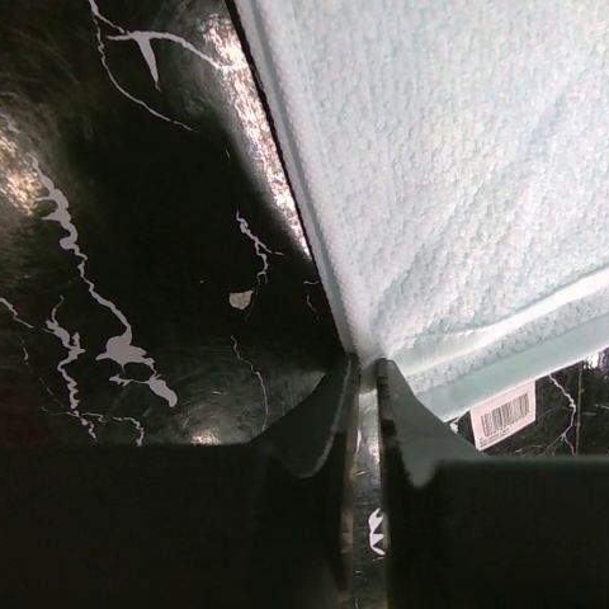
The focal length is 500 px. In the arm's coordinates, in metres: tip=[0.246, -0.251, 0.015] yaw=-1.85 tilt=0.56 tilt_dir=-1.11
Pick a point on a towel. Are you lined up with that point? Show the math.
Towel: pixel (523, 174)
Spot straight below the gripper: (360, 362)
Offset right in the picture ≈ 0.049 m
Offset up in the picture ≈ 0.055 m
Picture right, in the arm's axes = (cos(yaw), sin(yaw)) = (cos(-1.85), sin(-1.85)) = (-0.276, -0.961)
Picture up, in the arm's axes = (-sin(yaw), cos(yaw)) = (0.961, -0.276)
Move = offset right × picture right + offset up × picture up = 0.049 × (-0.276, -0.961) + 0.055 × (0.961, -0.276) = (0.039, -0.062) m
Target = tip + move = (0.246, -0.251) + (0.039, -0.062) = (0.285, -0.313) m
Distance to move = √(0.039² + (-0.062)²) = 0.073 m
Lined up (within 0.02 m)? 0.073 ≥ 0.02, so no
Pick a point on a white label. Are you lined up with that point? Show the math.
White label: pixel (504, 415)
Spot straight below the gripper: (360, 362)
Offset right in the picture ≈ 0.064 m
Offset up in the picture ≈ -0.044 m
Picture right, in the arm's axes = (cos(yaw), sin(yaw)) = (cos(-1.85), sin(-1.85)) = (-0.276, -0.961)
Picture up, in the arm's axes = (-sin(yaw), cos(yaw)) = (0.961, -0.276)
Move = offset right × picture right + offset up × picture up = 0.064 × (-0.276, -0.961) + (-0.044) × (0.961, -0.276) = (-0.060, -0.049) m
Target = tip + move = (0.246, -0.251) + (-0.060, -0.049) = (0.186, -0.300) m
Distance to move = √((-0.060)² + (-0.049)²) = 0.077 m
Lined up (within 0.02 m)? 0.077 ≥ 0.02, so no
